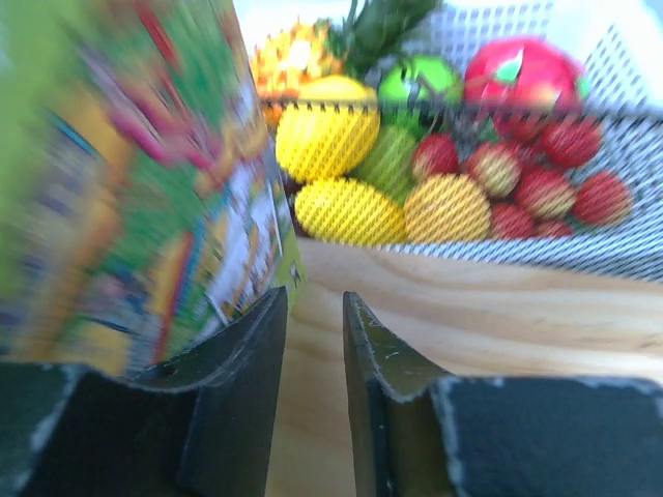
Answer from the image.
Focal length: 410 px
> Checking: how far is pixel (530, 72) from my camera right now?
30.7 cm.
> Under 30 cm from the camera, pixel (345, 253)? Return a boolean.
True
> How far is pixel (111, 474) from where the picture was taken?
3.8 cm.
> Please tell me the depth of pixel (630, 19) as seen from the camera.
30.9 cm.
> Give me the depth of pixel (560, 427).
3.1 cm.
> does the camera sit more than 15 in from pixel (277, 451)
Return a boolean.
False
